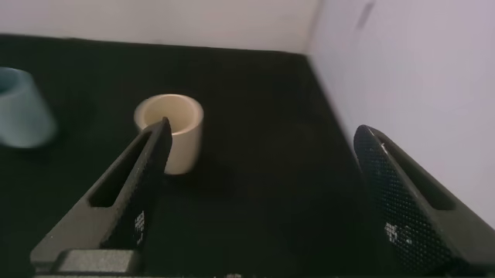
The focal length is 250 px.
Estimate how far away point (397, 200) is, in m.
0.087
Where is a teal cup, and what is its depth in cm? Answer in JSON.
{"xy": [22, 107], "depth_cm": 34.5}
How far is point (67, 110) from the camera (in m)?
0.437
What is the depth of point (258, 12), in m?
0.611
